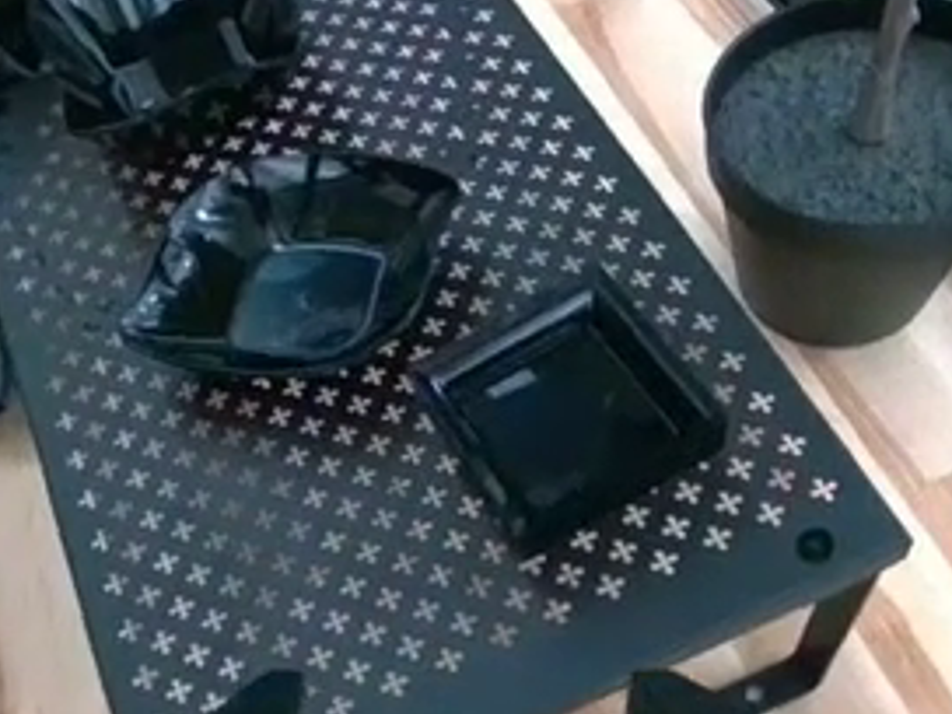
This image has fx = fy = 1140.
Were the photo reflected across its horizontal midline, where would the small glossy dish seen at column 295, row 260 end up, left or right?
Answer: Left.
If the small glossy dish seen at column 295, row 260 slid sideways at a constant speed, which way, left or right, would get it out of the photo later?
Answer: Right.
